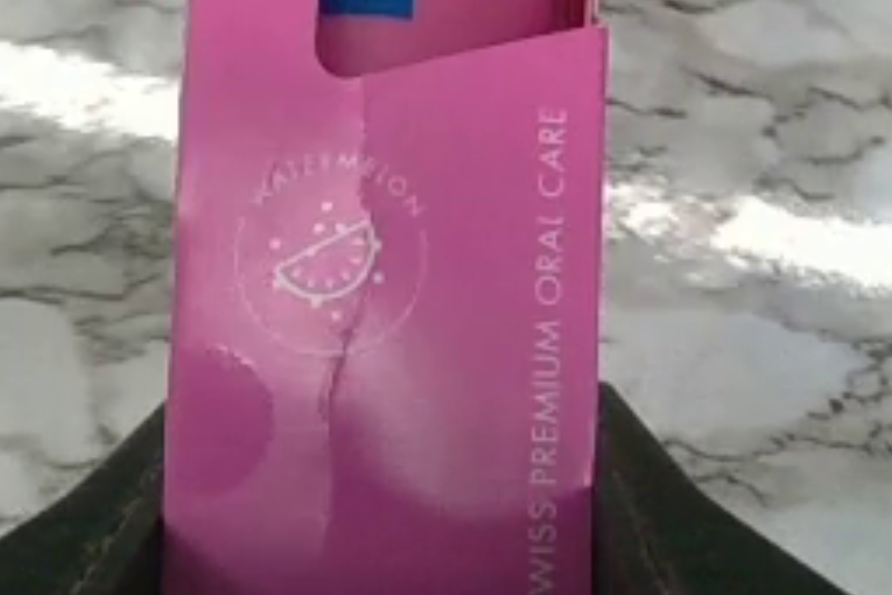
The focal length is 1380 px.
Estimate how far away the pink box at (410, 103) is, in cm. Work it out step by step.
Actual span ≈ 3.3 cm
Endpoints: (183, 97), (602, 109)
Span in pixels = sqrt((602 - 183)^2 + (109 - 97)^2) = 419 px
Depth = focal length * actual span / span in pixels = 1380 * 3.3 / 419 = 10.9 cm
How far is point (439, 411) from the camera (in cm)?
10.9
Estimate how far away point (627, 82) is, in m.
0.257
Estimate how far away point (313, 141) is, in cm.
10.8
